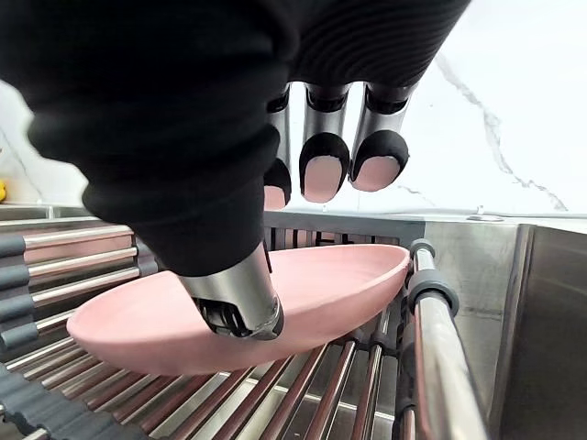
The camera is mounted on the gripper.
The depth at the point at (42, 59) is 0.036 meters.
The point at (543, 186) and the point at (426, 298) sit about 0.331 meters from each other.
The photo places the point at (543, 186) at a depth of 0.312 meters.
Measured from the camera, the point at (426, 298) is 0.098 meters away.
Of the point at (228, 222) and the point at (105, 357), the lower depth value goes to the point at (228, 222).
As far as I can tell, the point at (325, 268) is 0.222 meters from the camera.
